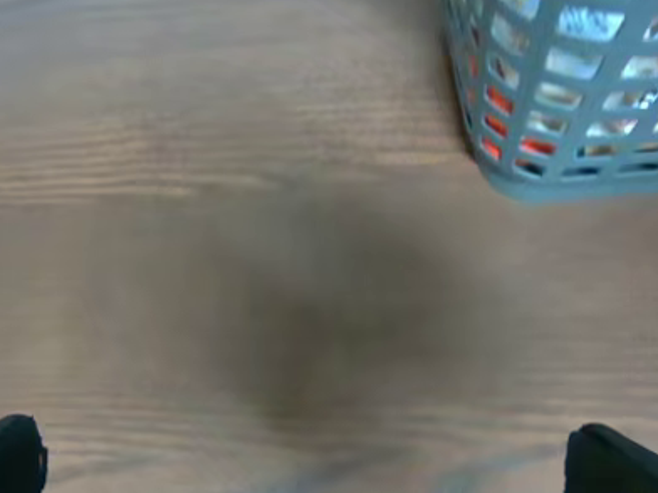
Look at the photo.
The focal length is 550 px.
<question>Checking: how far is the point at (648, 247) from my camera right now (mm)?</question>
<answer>Somewhere near 349 mm.</answer>
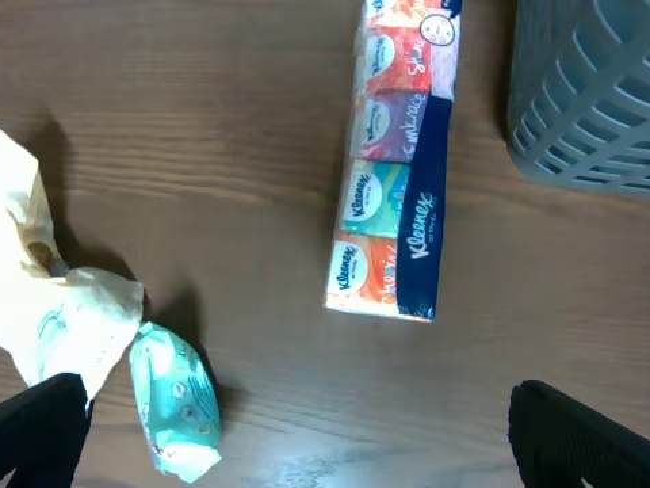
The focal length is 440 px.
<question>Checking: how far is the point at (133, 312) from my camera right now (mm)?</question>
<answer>Somewhere near 335 mm.</answer>
